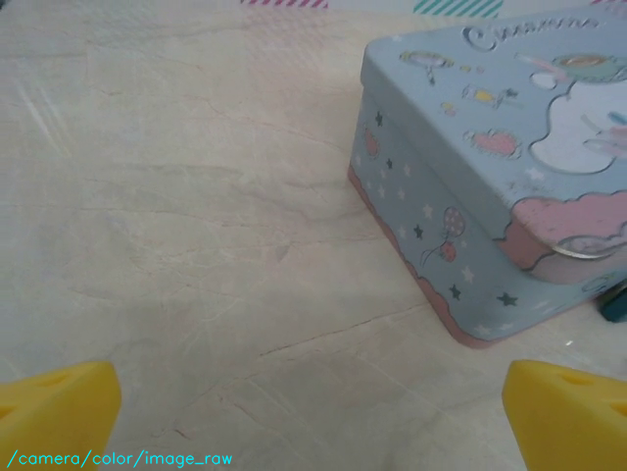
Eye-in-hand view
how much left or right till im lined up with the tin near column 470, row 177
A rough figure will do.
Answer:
Looks like 53 mm to the right.
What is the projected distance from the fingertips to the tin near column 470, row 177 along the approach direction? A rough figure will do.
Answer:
Around 54 mm to go.
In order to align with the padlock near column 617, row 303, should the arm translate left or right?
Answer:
Looks like right.
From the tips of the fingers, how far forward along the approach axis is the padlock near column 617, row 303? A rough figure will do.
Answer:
Looks like 71 mm.
